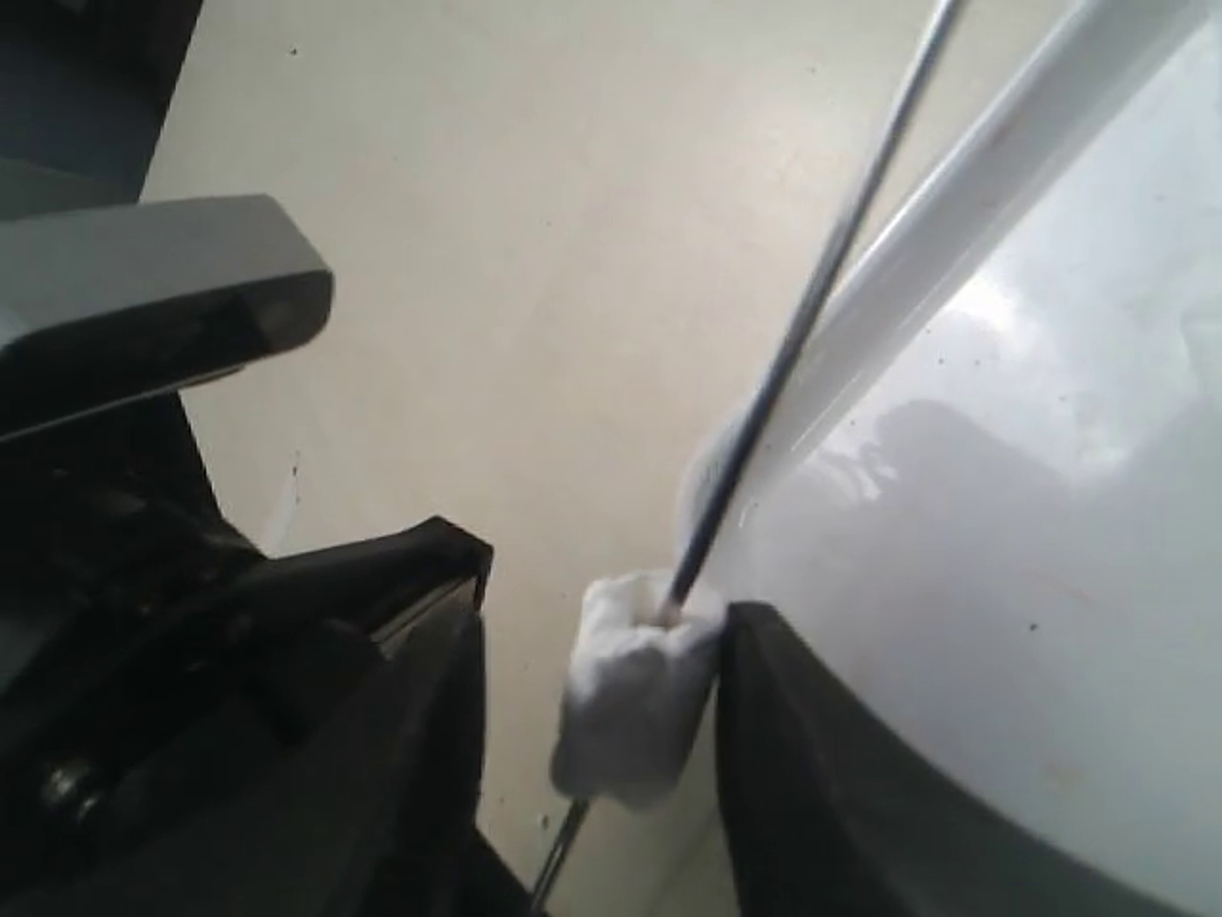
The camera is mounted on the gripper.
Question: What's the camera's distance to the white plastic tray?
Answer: 0.188 meters

